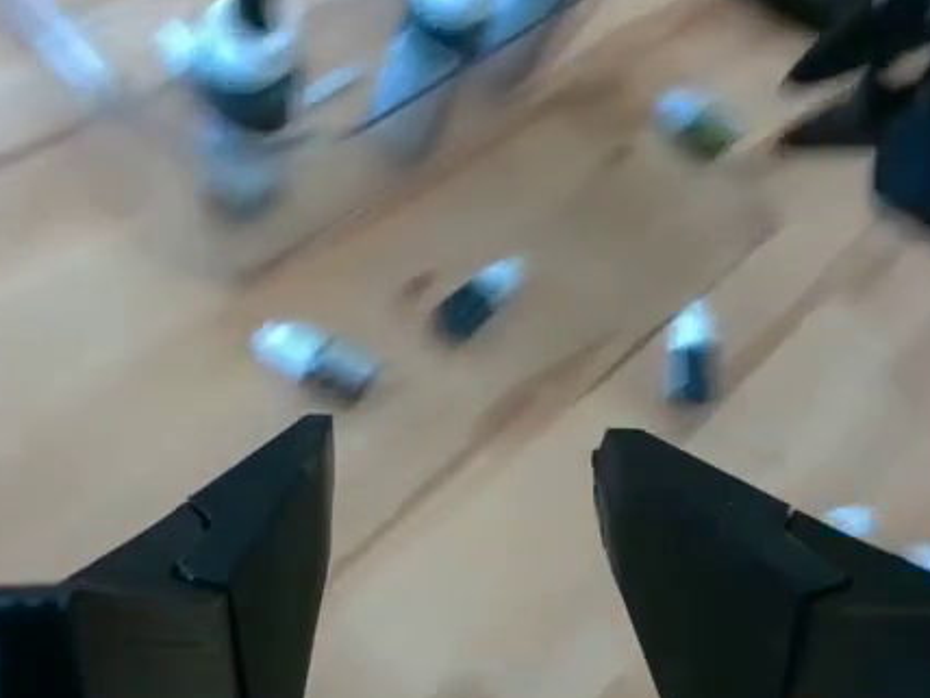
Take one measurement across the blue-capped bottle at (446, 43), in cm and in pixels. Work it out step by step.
True size ≈ 3.1 cm
Endpoints: (399, 27), (475, 54)
Size in pixels = sqrt((475 - 399)^2 + (54 - 27)^2) = 81 px
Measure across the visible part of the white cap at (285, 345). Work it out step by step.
True size ≈ 2.6 cm
Endpoints: (257, 331), (314, 359)
Size in pixels = sqrt((314 - 257)^2 + (359 - 331)^2) = 64 px
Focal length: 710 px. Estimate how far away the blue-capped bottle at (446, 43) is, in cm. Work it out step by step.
Distance = focal length * true size / size in pixels = 710 * 3.1 / 81 = 27.2 cm
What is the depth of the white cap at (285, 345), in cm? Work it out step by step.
Distance = focal length * true size / size in pixels = 710 * 2.6 / 64 = 28.8 cm
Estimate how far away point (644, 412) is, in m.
0.320
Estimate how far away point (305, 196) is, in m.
0.317
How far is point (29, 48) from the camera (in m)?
0.309
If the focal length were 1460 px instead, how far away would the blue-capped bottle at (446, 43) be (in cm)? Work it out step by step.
Distance = focal length * true size / size in pixels = 1460 * 3.1 / 81 = 55.9 cm
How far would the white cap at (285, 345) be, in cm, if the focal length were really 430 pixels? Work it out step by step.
Distance = focal length * true size / size in pixels = 430 * 2.6 / 64 = 17.5 cm
